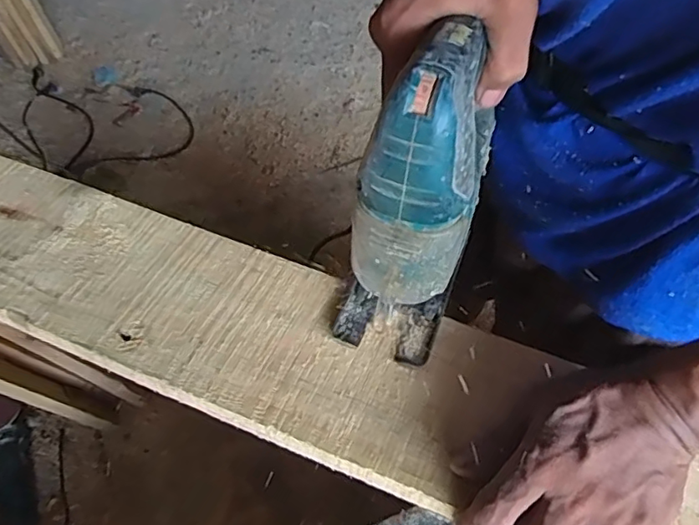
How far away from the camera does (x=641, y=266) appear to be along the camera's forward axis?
0.381 meters

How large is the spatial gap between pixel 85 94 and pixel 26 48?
0.284m

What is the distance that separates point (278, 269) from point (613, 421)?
0.819ft

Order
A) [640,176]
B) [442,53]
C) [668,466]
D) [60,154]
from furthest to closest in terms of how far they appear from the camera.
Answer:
1. [60,154]
2. [640,176]
3. [668,466]
4. [442,53]

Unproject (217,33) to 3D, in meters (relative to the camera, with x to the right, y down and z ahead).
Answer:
(-0.518, -0.902, 2.174)

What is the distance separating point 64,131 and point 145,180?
386mm

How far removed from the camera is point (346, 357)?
0.378 m

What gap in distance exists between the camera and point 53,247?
428 millimetres

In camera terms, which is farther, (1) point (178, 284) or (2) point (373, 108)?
(2) point (373, 108)

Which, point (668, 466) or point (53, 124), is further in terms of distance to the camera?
point (53, 124)

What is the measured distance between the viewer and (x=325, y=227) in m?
1.546

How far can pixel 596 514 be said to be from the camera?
286 mm

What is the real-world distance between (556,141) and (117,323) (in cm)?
33.3

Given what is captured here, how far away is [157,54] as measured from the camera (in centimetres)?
204.2

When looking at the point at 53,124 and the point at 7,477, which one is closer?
the point at 7,477

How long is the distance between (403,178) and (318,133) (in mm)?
1565

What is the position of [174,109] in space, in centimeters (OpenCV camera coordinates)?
(-58.1, -50.5, 182.7)

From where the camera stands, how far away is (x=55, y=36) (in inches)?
80.09

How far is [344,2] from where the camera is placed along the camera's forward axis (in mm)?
2386

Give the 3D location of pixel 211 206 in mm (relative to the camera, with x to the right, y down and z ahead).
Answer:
(-397, -159, 1575)

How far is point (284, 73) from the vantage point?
1.981 m

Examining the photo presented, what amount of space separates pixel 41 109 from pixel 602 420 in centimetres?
201.6

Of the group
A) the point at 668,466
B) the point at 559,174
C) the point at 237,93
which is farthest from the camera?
the point at 237,93
